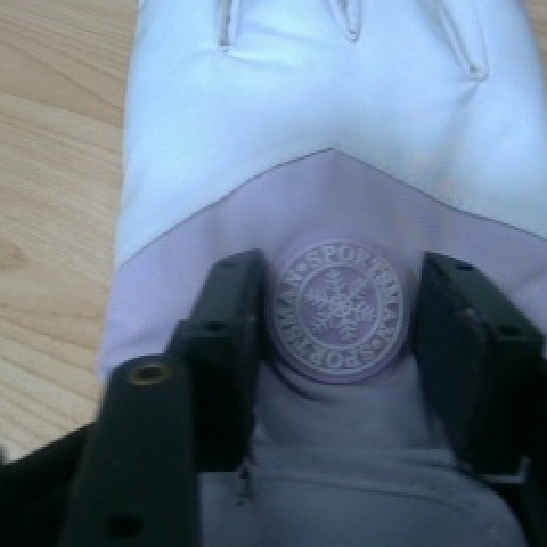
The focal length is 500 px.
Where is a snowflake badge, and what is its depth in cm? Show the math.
Position in the image: (336, 322)
Opposite edges: (337, 240), (337, 381)
Apparent size = 381 - 240 = 141 px
True size ~ 2.7 cm
Depth = focal length * true size / apparent size = 500 * 2.7 / 141 = 9.6 cm
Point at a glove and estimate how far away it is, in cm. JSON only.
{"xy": [340, 135], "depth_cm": 10.2}
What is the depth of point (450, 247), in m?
0.10
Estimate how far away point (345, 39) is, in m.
0.13
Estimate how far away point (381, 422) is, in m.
0.09
